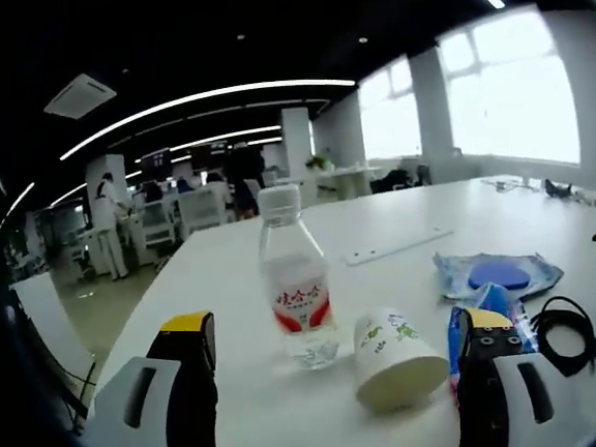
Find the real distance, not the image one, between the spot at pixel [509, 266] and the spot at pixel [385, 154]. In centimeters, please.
391.2
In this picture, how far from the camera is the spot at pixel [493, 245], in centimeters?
31.4
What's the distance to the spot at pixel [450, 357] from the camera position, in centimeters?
14.3
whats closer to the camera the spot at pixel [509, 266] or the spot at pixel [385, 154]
spot at pixel [509, 266]
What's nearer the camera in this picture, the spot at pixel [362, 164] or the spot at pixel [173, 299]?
spot at pixel [173, 299]
